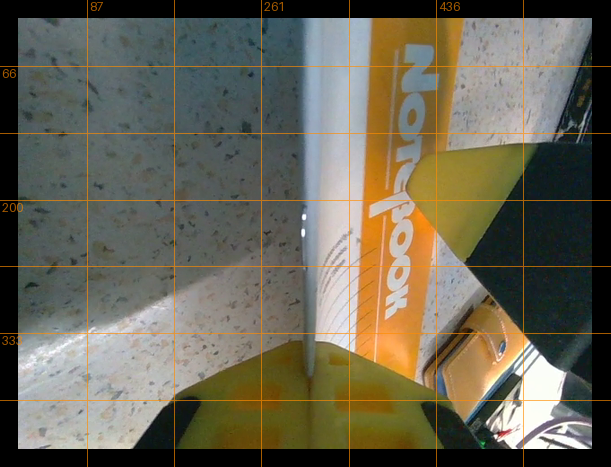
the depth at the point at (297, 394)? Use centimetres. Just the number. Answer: 6.5
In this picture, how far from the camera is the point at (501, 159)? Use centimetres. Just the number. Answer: 9.2
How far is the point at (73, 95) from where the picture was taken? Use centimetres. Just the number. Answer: 7.5
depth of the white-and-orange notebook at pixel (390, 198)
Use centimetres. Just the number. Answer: 14.6
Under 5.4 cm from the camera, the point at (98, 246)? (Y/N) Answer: N
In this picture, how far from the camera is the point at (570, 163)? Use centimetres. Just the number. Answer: 8.2
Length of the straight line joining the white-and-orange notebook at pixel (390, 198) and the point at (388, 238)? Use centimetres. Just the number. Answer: 1.9
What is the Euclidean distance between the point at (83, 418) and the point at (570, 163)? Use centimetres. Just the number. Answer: 14.5
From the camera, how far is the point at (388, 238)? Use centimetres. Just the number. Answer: 15.3
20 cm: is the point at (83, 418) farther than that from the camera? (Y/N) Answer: N
